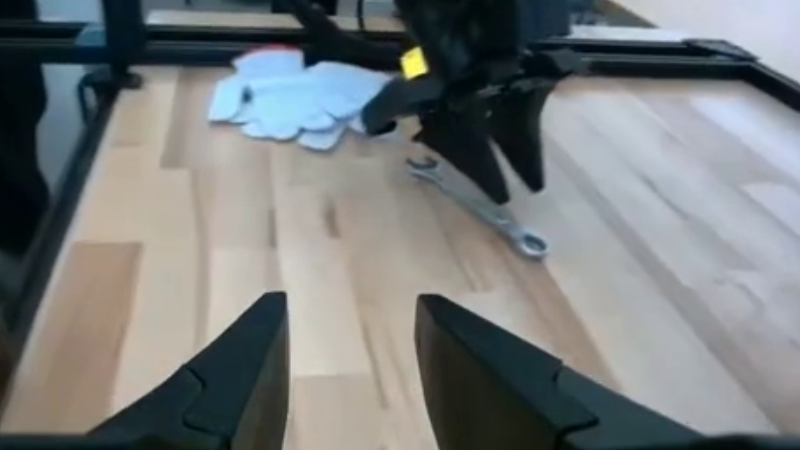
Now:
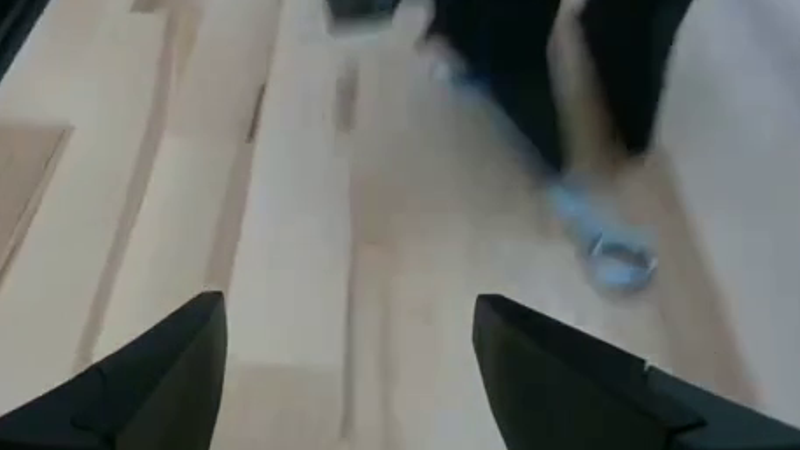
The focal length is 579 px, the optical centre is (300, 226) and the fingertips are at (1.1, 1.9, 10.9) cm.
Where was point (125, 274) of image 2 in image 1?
[211, 332]
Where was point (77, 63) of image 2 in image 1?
[132, 202]
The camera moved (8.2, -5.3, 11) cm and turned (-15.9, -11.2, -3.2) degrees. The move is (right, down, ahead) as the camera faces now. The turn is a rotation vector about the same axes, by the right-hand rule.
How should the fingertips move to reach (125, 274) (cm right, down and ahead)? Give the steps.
Match in image 1: (211, 332)
Lens distortion: small
Corrected for the turn = (211, 332) rotated by (15.9, 11.2, 3.2) degrees = (325, 167)
Shift in x = 325 − 125 = 200 px
Pixels from centre = 325 − 300 = 25 px
Depth = (focal length × move right − pixels from centre × move ahead) ÷ shift = (579 × 8.2 − 25 × 11) ÷ 200 = (4747.8 − 275) ÷ 200 = 4472.8 ÷ 200 = 22.4 cm
Right of the camera = (x − centre x) × depth ÷ focal length = (125 − 300) × 22.4 ÷ 579 = -6.8 cm
Down from the camera = (y − centre y) × depth ÷ focal length = (274 − 226) × 22.4 ÷ 579 = 1.9 cm
Offset = (right, down, depth) − fingertips = (-6.8, 1.9, 22.4) − (1.1, 1.9, 10.9) = (-7.9, 0.0, 11.5) cm
Would the fingertips close on that exact spot? no
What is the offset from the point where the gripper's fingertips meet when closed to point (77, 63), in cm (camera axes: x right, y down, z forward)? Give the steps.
Match in image 1: (132, 202)
Lens distortion: small
Corrected for the turn = (132, 202) rotated by (15.9, 11.2, 3.2) degrees = (251, 32)
Shift in x = 251 − 77 = 174 px
Pixels from centre = 251 − 300 = -49 px
Depth = (focal length × move right − pixels from centre × move ahead) ÷ shift = (579 × 8.2 − (-49) × 11) ÷ 174 = (4747.8 − (-539)) ÷ 174 = 5286.8 ÷ 174 = 30.4 cm
Right of the camera = (x − centre x) × depth ÷ focal length = (77 − 300) × 30.4 ÷ 579 = -11.7 cm
Down from the camera = (y − centre y) × depth ÷ focal length = (63 − 226) × 30.4 ÷ 579 = -8.6 cm
Offset = (right, down, depth) − fingertips = (-11.7, -8.6, 30.4) − (1.1, 1.9, 10.9) = (-12.8, -10.5, 19.5) cm
Would the fingertips close on that exact spot? no
